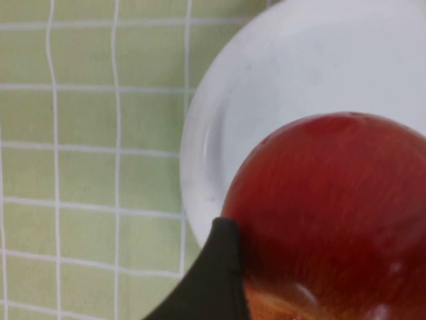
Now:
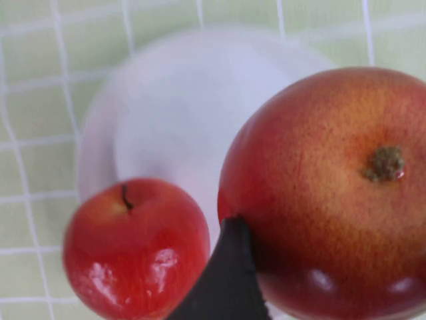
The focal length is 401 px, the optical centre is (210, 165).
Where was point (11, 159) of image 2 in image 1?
[110, 106]
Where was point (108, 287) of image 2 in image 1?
hidden
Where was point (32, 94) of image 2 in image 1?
[147, 38]
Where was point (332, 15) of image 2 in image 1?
out of view
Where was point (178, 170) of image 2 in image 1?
hidden
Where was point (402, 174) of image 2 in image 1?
out of view
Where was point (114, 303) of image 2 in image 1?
hidden
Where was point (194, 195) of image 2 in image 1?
hidden
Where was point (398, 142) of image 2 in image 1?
out of view
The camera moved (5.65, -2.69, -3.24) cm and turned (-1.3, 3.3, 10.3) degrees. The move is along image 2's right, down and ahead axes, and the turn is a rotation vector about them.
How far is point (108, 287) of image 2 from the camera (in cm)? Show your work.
In image 1: hidden, so can't triangulate
Estimated depth ≈ 19.6 cm
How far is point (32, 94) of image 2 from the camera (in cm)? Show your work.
In image 1: (147, 38)
Lens distortion: small
Without the rotation = (147, 38) rotated by (1.3, -3.3, -10.3) degrees = (100, 42)
Disparity in x = 100 - 32 = 68 px
Pixels from centre = 100 - 210 = -110 px
Depth = (focal length * move right - pixels from centre * move ahead) / disparity = (401 * 5.65 - (-110) * (-3.24)) / 68 = (2265.65 - 356.4) / 68 = 1909.25 / 68 = 28.1 cm
